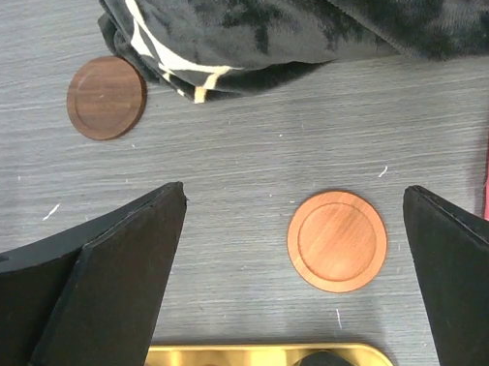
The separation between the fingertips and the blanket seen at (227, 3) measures 6.0 inches.
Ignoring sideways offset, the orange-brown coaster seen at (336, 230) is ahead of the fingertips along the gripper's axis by 3.1 inches.
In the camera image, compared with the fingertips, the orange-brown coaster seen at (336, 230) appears lower.
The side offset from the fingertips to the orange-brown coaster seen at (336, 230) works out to 1.4 inches to the right.
